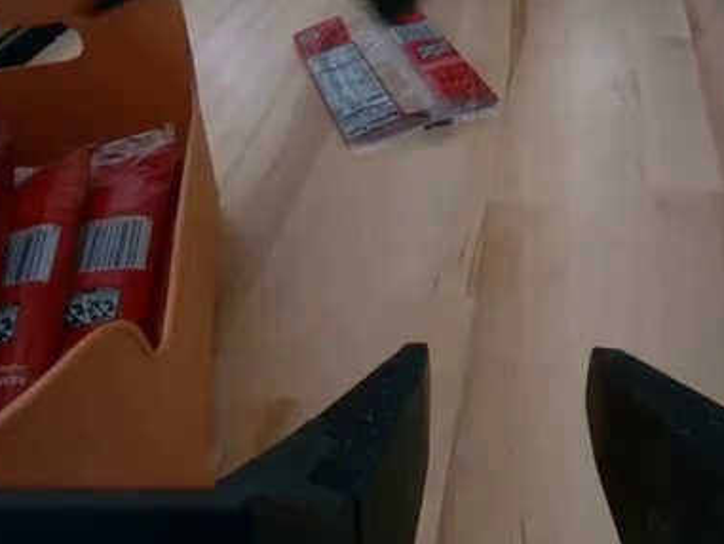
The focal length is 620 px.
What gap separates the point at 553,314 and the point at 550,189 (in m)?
0.096

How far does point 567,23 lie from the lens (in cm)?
49.7

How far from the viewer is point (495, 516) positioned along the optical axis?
0.746 feet

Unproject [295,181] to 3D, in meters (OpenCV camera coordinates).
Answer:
(-0.039, -0.055, 0.388)

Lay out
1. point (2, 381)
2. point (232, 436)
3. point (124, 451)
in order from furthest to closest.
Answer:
1. point (232, 436)
2. point (2, 381)
3. point (124, 451)

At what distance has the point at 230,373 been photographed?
0.962 ft

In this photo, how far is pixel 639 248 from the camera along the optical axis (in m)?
0.310

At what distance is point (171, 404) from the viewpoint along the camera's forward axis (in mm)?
221

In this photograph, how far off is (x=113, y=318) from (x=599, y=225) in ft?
0.789

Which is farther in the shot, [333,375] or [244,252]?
[244,252]

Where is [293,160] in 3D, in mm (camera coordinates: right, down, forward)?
(-42, -71, 403)

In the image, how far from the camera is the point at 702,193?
0.332 m

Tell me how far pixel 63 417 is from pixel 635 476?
138mm

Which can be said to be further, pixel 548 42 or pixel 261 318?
pixel 548 42

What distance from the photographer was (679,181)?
0.341 m

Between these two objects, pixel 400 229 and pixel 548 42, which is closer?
pixel 400 229

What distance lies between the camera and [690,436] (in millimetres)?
65

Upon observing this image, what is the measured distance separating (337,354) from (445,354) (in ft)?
0.165

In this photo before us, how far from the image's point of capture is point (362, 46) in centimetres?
48.6

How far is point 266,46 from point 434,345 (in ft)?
1.108

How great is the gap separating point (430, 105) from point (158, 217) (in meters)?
0.207

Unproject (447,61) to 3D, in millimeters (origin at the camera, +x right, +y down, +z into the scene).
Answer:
(64, -155, 450)

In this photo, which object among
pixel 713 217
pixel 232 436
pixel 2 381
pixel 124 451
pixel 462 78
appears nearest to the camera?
pixel 124 451
